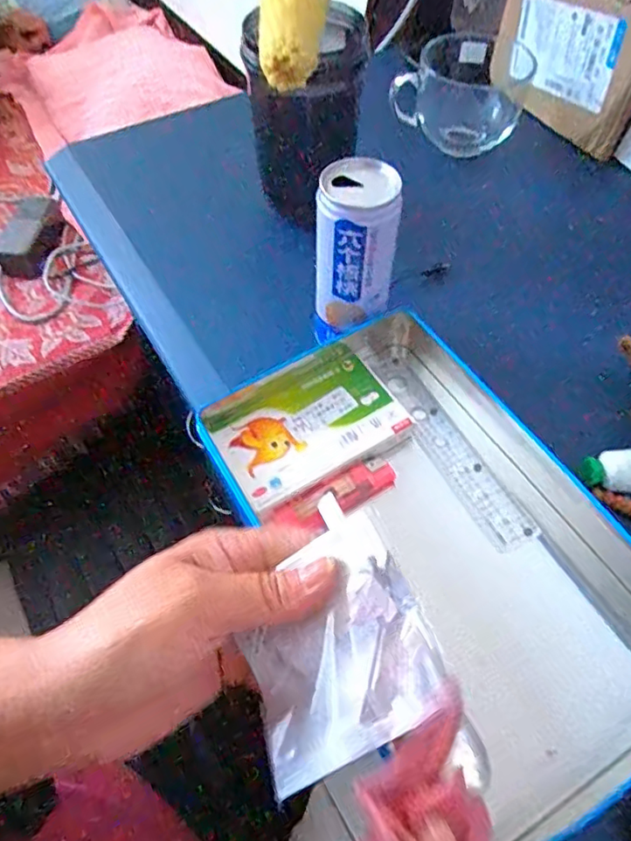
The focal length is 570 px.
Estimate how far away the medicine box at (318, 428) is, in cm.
37.5
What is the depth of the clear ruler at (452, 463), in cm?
38.2
